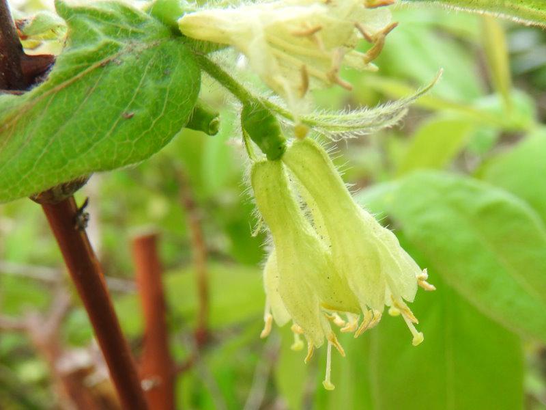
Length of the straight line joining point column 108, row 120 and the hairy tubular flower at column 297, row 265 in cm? 1.6 cm
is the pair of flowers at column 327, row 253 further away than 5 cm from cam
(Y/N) Y
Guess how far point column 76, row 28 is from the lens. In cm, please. 5.9 cm
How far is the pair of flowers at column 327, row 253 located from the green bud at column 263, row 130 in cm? 1.0 cm
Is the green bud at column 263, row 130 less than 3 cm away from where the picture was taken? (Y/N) N
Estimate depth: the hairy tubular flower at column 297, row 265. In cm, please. 6.4 cm
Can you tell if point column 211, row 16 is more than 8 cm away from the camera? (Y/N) N
